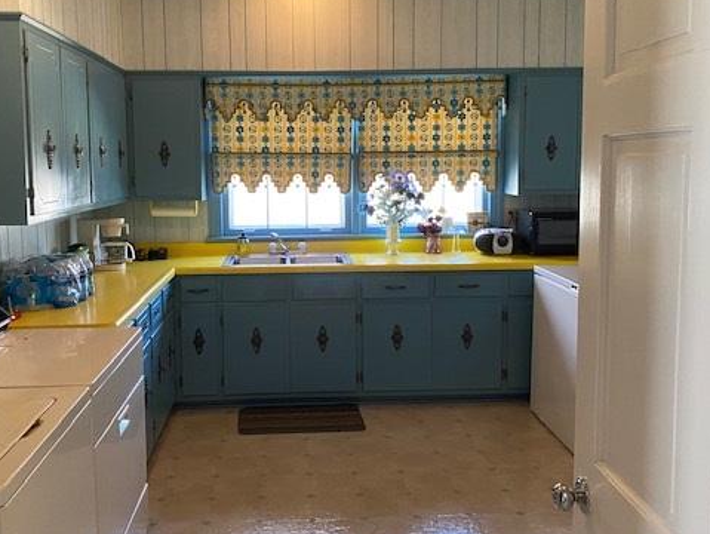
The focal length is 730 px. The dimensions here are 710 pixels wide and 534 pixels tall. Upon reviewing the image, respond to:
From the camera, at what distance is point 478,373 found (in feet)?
14.5

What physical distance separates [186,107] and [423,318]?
1.90 metres

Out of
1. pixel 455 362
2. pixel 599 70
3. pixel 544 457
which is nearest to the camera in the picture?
pixel 599 70

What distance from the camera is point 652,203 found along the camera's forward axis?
103cm

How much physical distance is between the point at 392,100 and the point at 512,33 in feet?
2.70

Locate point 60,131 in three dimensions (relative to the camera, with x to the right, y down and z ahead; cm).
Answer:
(-122, -56, 293)

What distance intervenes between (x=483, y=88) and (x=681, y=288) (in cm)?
384

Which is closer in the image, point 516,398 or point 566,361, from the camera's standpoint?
point 566,361

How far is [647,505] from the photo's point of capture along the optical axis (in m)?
1.07

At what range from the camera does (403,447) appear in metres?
3.82

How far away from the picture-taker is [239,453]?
3713 mm

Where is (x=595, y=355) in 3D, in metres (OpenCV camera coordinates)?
(0.40, 0.15, 1.25)

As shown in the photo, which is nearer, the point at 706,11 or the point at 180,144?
the point at 706,11

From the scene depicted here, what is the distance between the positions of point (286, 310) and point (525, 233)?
165cm

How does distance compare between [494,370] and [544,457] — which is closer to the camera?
[544,457]

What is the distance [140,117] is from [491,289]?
2.33 m

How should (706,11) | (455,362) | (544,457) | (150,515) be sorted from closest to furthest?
(706,11) < (150,515) < (544,457) < (455,362)

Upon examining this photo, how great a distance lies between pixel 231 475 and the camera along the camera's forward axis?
3464mm

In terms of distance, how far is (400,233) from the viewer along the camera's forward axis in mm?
4868

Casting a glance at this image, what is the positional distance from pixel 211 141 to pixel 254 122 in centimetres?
30

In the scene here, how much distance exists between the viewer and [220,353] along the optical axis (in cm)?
424

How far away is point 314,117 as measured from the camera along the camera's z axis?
4.61m

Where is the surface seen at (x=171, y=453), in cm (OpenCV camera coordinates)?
(-94, 95, 370)
